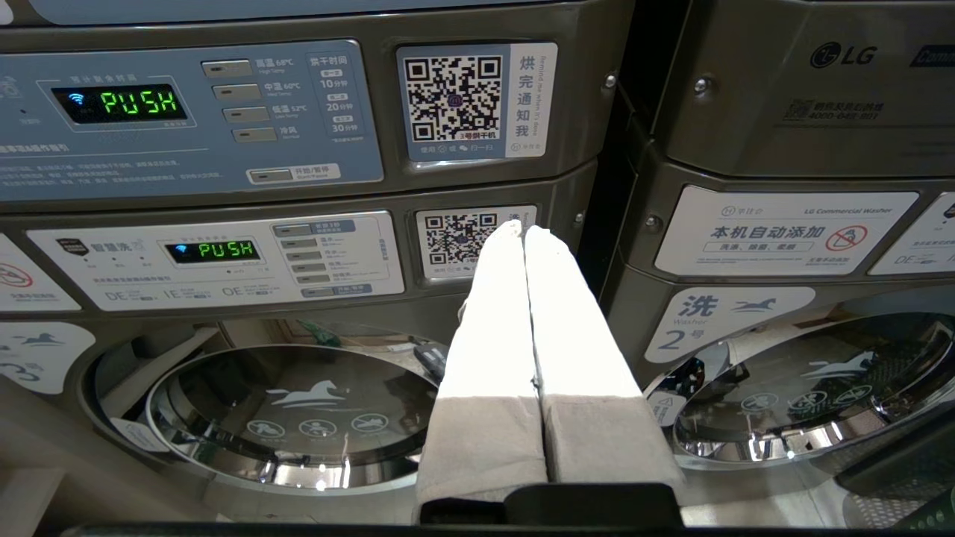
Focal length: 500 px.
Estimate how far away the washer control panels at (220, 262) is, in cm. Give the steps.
Actual size ~ 28.5 cm
Endpoints: (65, 271), (397, 253)
Size in pixels = sqrt((397 - 65)**2 + (271 - 253)**2) = 332 px
Depth = focal length * actual size / size in pixels = 500 * 28.5 / 332 = 42.9 cm
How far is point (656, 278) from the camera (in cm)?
50.2
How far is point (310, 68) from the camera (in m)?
0.295
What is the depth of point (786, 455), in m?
0.876
